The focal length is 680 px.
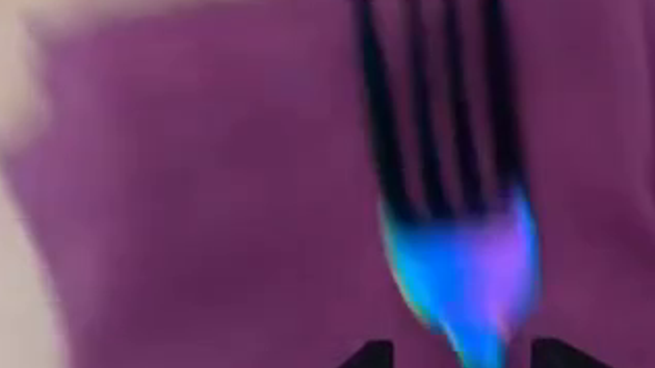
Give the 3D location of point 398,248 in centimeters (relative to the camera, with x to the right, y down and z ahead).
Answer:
(1.3, 1.2, 12.0)

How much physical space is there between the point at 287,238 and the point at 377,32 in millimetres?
41

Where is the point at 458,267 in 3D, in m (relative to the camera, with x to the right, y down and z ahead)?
(0.023, 0.015, 0.117)

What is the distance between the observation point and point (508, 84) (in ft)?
0.396

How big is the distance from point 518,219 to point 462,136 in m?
0.018

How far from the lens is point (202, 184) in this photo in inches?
4.97

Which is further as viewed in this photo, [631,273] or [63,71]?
[63,71]

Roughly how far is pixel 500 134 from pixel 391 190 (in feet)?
0.072

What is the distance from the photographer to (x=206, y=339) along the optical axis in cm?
12.7

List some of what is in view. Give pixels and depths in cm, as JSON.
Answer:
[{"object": "blue-purple fork", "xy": [468, 265], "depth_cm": 11.7}]

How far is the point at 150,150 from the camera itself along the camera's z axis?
12.8 cm

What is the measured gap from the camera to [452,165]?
0.121 m

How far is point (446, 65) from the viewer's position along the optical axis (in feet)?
0.404

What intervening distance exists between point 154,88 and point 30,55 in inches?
1.13

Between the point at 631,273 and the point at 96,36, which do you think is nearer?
the point at 631,273

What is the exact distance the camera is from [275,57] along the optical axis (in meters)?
0.126

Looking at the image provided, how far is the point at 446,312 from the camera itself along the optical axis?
11.7cm
